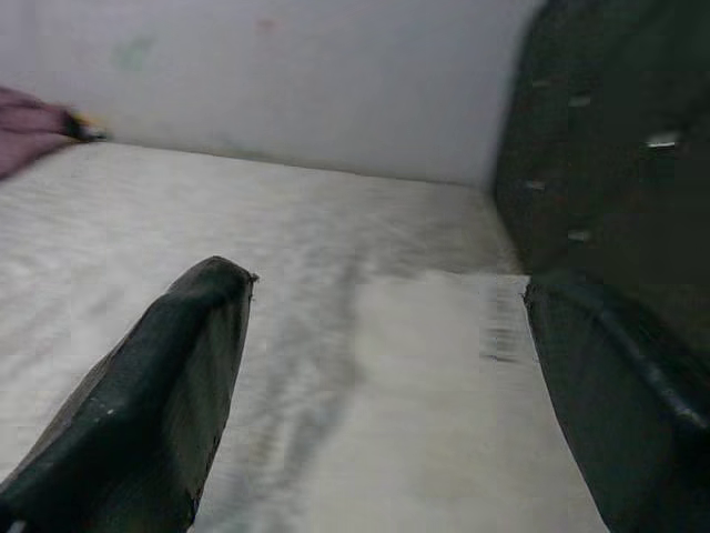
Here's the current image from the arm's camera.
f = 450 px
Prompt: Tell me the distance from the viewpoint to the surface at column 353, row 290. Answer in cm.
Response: 85.2 centimeters.

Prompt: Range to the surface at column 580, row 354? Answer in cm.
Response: 8.1 centimeters.

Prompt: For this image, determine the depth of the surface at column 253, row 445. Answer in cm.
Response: 54.3 centimeters.

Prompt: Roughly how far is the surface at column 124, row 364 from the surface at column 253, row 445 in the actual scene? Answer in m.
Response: 0.532 meters.

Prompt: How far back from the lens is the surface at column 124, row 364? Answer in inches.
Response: 2.4 inches.

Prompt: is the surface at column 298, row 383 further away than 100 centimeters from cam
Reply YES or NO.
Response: NO.

